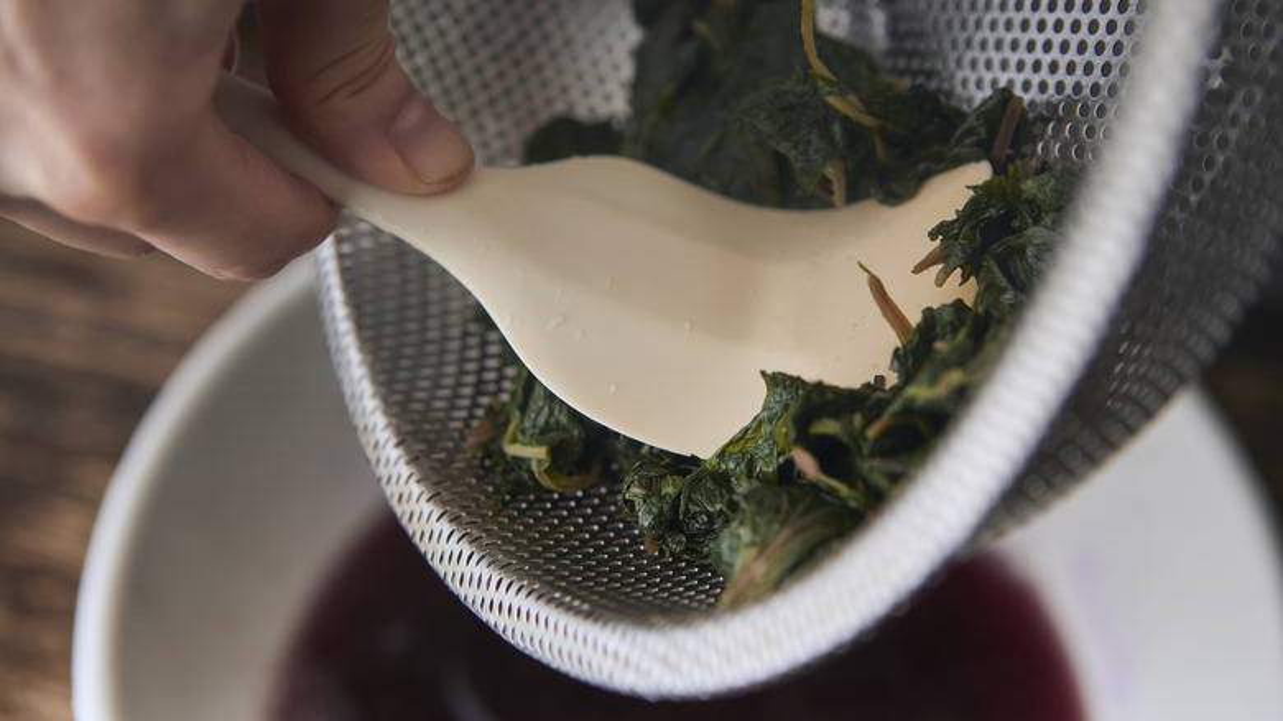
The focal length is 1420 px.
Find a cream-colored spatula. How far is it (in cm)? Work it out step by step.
Position in the image: (652, 275)
Edge pixels: (224, 117), (954, 295)
Size in the image = √((954 − 224)² + (295 − 117)²) = 751 px
Physical size ≈ 16.0 cm
Depth = focal length × physical size / size in the image = 1420 × 16.0 / 751 = 30.3 cm
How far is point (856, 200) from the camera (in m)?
0.328
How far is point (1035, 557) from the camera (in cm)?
40.8
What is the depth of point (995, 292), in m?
0.273
